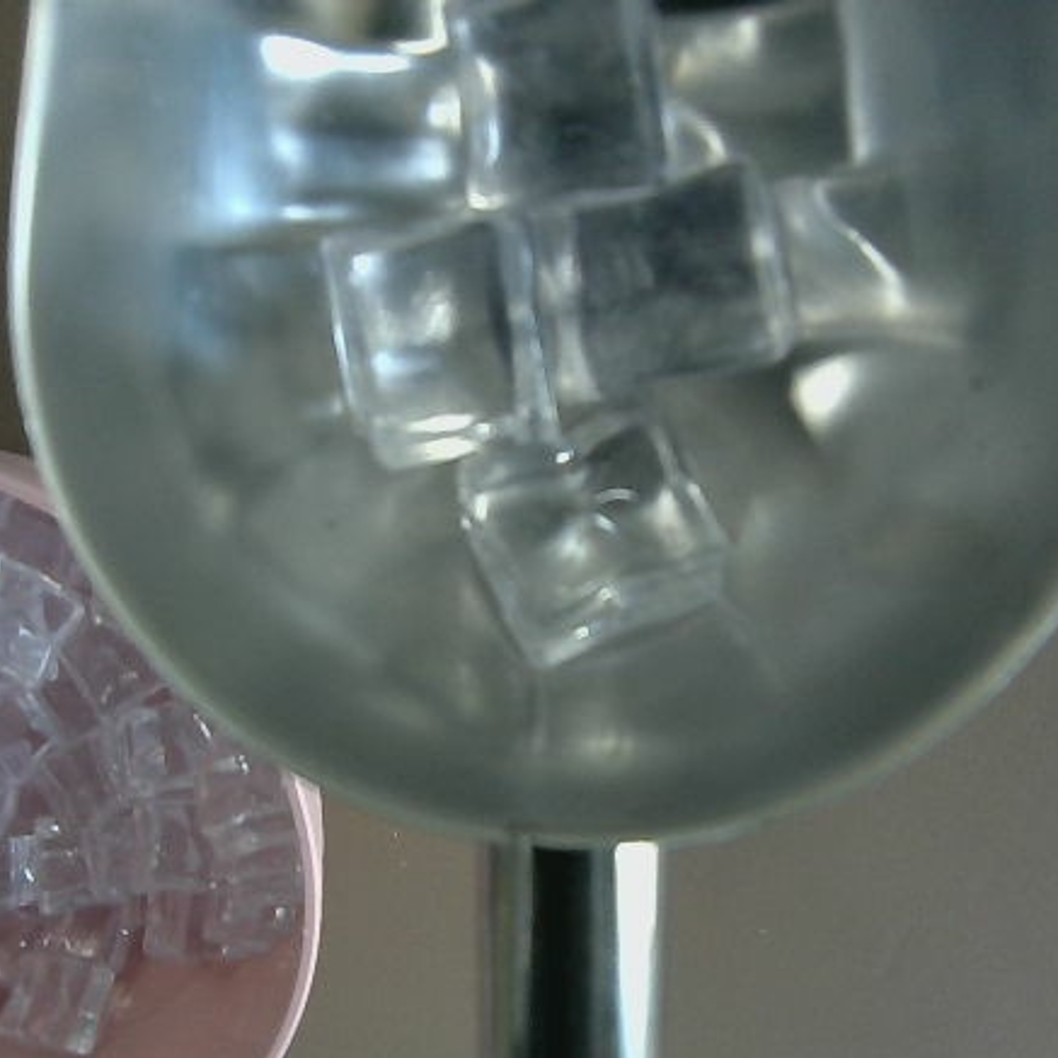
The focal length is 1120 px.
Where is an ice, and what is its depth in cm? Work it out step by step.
Position in the image: (599, 543)
Edges: (483, 572), (698, 490)
Apparent size = √((698 − 483)² + (572 − 490)²) = 230 px
Physical size ≈ 2.0 cm
Depth = focal length × physical size ÷ apparent size = 1120 × 2.0 ÷ 230 = 9.7 cm
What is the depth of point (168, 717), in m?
0.282
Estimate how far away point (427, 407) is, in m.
0.100
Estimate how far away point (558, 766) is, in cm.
8.7
